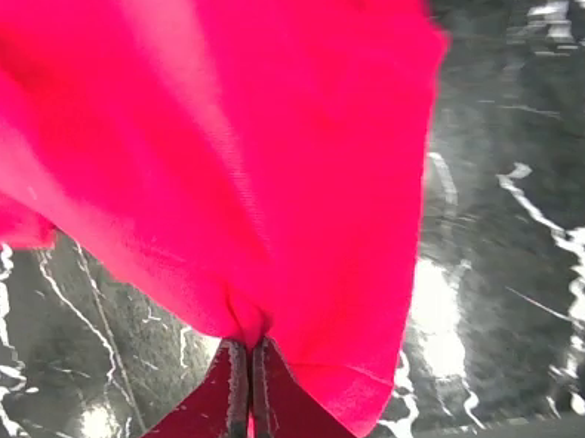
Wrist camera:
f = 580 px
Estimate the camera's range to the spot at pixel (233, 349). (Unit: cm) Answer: 13.1 centimeters
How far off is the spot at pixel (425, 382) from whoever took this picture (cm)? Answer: 28.4 centimeters
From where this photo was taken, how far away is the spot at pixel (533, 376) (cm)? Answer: 27.7 centimeters
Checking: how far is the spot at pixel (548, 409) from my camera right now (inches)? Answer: 11.0 inches
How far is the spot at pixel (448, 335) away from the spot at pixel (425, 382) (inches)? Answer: 1.1 inches
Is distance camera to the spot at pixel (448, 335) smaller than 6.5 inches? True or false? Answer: false
